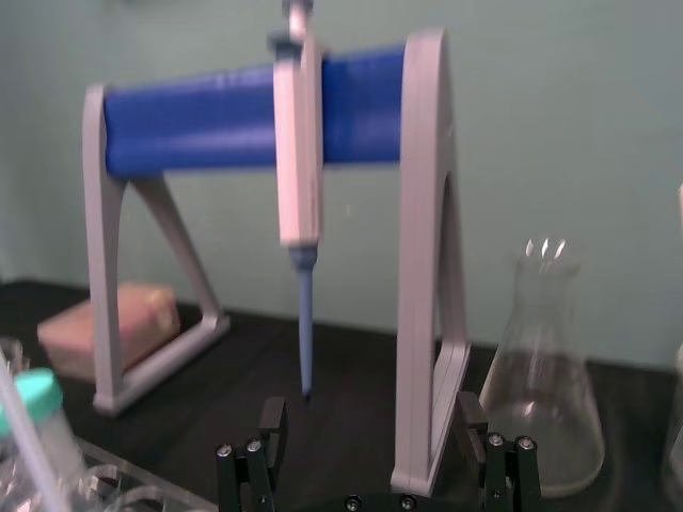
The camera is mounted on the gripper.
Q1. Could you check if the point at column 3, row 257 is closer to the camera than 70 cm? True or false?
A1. False

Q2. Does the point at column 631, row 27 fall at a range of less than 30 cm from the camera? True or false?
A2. False

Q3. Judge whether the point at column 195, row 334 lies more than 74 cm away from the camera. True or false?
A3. False

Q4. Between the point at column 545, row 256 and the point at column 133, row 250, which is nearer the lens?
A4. The point at column 545, row 256

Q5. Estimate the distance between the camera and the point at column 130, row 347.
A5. 44.8 cm

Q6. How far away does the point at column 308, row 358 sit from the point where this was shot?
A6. 27.4 cm

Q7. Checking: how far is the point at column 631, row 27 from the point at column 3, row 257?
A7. 175.4 cm

